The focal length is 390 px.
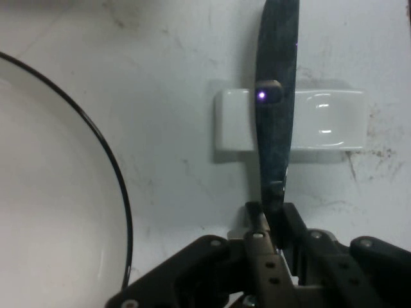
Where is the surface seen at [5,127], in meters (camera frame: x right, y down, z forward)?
(-0.103, -0.013, 0.201)

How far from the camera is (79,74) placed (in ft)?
0.666

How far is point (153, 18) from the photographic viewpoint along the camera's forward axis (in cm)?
20.3

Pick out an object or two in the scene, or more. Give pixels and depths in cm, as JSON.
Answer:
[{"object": "metal table knife", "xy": [277, 116], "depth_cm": 18.5}]

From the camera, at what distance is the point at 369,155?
0.209 m

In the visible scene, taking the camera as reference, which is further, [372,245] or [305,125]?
[305,125]

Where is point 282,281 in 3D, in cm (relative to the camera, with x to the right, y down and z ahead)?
(2.0, 3.4, 10.4)

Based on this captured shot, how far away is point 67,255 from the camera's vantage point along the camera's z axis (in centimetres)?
20.6

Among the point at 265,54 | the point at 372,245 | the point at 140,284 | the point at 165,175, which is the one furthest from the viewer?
the point at 165,175

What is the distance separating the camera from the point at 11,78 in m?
0.199

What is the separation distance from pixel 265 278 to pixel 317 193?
0.373 ft

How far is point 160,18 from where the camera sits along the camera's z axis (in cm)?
20.3

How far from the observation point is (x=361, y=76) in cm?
20.7

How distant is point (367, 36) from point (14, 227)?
0.688ft

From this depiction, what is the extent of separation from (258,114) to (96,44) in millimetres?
91

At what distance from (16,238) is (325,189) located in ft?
0.541

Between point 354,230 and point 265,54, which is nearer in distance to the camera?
point 265,54

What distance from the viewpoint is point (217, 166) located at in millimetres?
207
